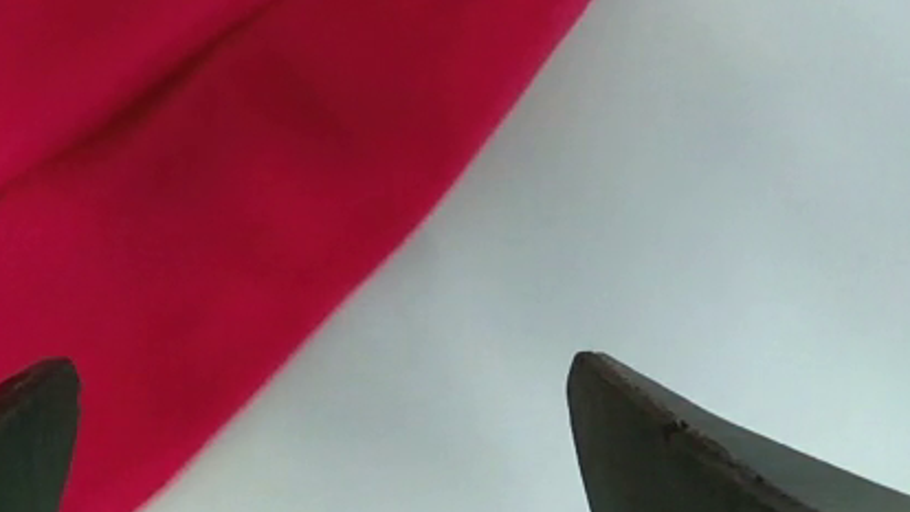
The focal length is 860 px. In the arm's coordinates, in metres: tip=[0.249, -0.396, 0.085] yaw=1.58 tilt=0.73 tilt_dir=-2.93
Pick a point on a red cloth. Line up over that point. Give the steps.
Red cloth: pixel (126, 36)
Where the gripper would land: (373, 299)
Gap right in the image ~ -0.058 m
Gap up in the image ~ 0.066 m
Image right, in the arm's axes = (cos(yaw), sin(yaw)) = (cos(1.58), sin(1.58)) = (-0.009, 1.000)
Image up, in the arm's axes = (-sin(yaw), cos(yaw)) = (-1.000, -0.009)
Move = gap right * image right + gap up * image up = -0.058 * (-0.009, 1.000) + 0.066 * (-1.000, -0.009) = (-0.065, -0.059) m
Goal = tip + move = (0.249, -0.396) + (-0.065, -0.059) = (0.184, -0.455) m
Length of the move = sqrt((-0.065)**2 + (-0.059)**2) = 0.088 m
Lined up to begin with (within 0.02 m)? 0.088 >= 0.02, so no
